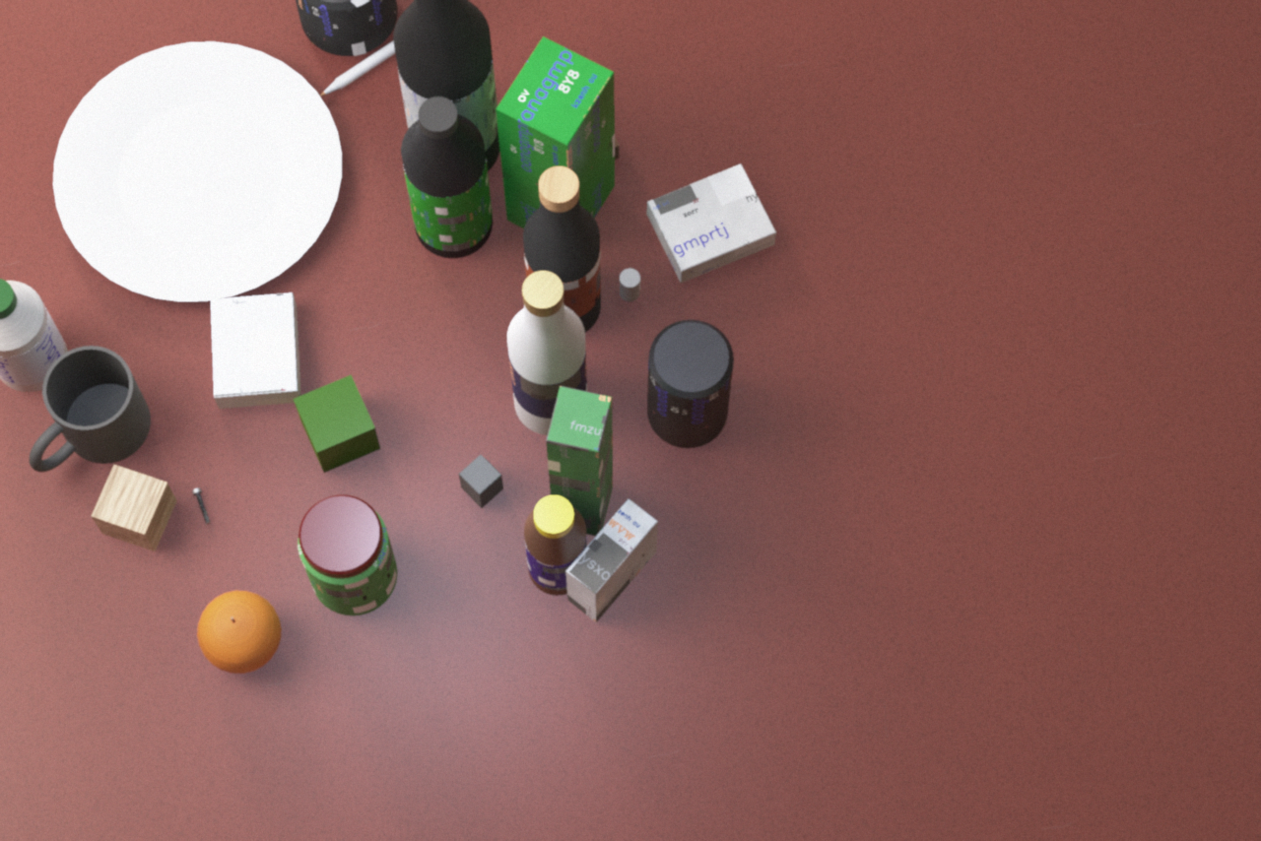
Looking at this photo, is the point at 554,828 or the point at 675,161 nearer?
the point at 554,828

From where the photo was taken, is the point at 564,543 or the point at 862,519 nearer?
the point at 564,543

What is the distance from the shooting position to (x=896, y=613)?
198.6 centimetres

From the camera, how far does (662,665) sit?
1970 millimetres

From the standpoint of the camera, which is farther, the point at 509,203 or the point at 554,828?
the point at 509,203

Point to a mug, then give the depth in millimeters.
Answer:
[92,409], 2039 millimeters

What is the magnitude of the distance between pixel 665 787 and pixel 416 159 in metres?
0.527

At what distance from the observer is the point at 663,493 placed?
2.020 metres

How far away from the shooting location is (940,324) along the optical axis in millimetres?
2072

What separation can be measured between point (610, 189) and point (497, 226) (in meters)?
0.100

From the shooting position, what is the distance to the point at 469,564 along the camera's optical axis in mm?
1998

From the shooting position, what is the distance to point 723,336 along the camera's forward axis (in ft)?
6.359

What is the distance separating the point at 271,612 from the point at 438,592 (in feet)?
0.449

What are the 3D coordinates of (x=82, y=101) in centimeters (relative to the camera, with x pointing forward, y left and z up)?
(212.1, 46.6, 27.1)

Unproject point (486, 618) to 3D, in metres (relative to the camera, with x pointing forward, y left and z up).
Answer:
(1.983, 0.115, -0.158)

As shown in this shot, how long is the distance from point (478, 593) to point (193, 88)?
1.685 ft

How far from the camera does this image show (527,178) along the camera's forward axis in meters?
2.001

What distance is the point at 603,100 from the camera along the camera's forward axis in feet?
6.356

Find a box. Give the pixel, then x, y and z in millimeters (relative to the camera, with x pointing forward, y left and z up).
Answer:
[557,129], at (1907, 56, 222)
